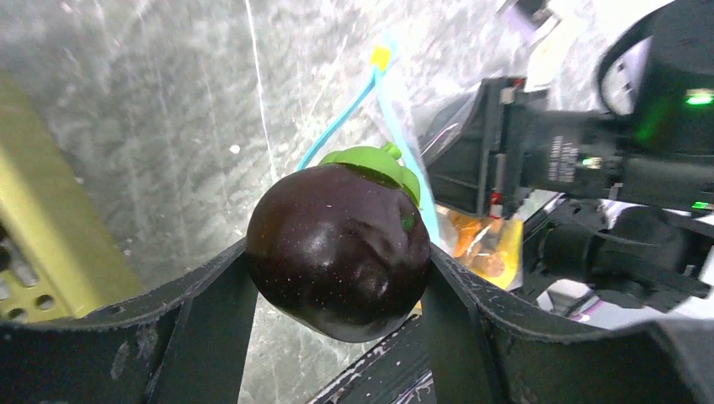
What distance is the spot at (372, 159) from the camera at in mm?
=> around 140 mm
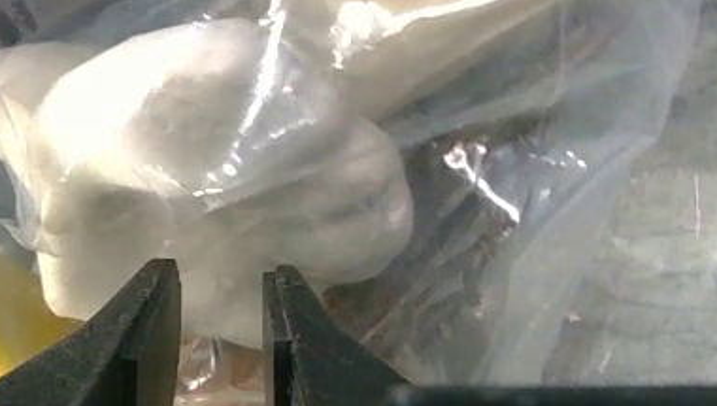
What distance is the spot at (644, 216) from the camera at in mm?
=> around 174 mm
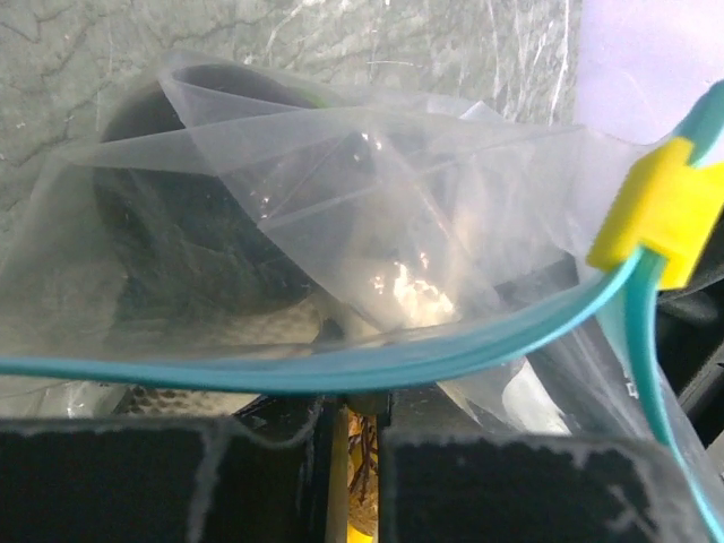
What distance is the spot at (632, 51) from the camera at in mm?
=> around 428 mm
